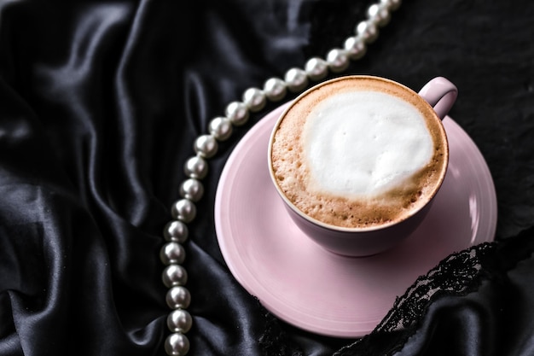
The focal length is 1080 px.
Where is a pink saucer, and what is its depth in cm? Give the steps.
Position in the image: (322, 271)
Endpoints: (223, 250), (494, 227)
Size in pixels = sqrt((494 - 223)^2 + (250 - 227)^2) = 272 px
True size ≈ 14.2 cm
Distance = focal length * true size / size in pixels = 1080 * 14.2 / 272 = 56.4 cm
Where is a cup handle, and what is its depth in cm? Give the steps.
Position in the image: (439, 95)
Endpoints: (432, 79), (448, 112)
Size in pixels = sqrt((448 - 432)^2 + (112 - 79)^2) = 37 px
True size ≈ 1.8 cm
Distance = focal length * true size / size in pixels = 1080 * 1.8 / 37 = 52.5 cm
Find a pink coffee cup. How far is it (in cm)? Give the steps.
Position in the image: (351, 206)
Endpoints: (298, 226), (438, 78)
Size in pixels = sqrt((438 - 298)^2 + (226 - 78)^2) = 204 px
True size ≈ 10.0 cm
Distance = focal length * true size / size in pixels = 1080 * 10.0 / 204 = 52.9 cm
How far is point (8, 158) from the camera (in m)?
0.603
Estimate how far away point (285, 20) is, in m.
0.675
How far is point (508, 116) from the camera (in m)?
0.625
